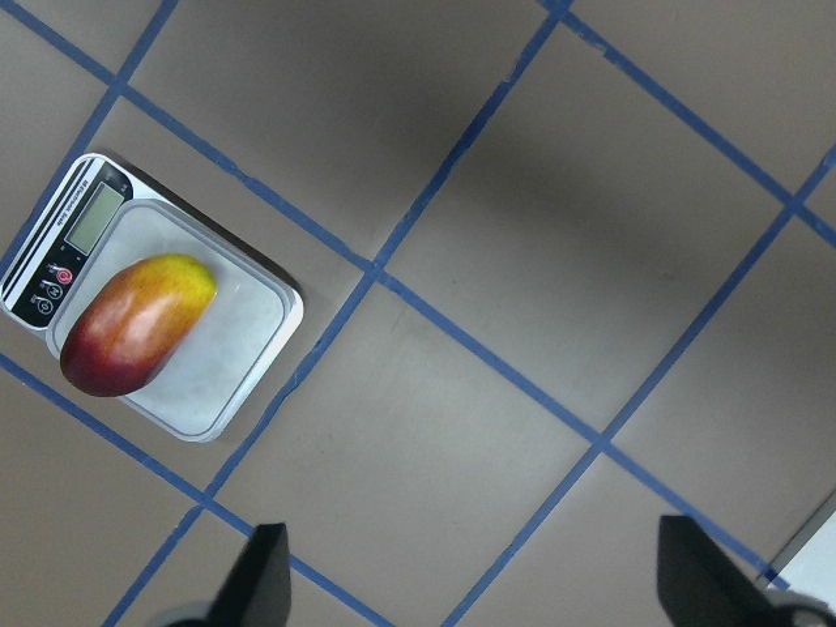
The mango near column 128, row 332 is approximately 6.2 cm in width.
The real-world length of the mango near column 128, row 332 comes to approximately 11.6 cm.
